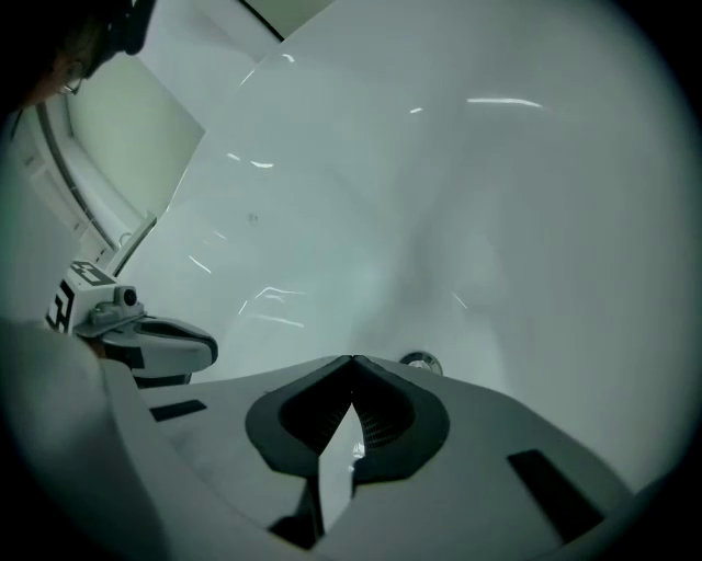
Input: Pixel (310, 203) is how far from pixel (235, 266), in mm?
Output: 317 mm.
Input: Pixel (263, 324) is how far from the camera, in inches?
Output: 15.7 in.
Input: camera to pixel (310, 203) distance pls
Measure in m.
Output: 0.275 m.
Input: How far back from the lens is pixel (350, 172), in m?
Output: 0.215 m.
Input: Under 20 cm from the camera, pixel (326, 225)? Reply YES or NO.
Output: NO.
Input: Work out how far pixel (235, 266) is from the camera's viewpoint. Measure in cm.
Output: 42.0 cm.
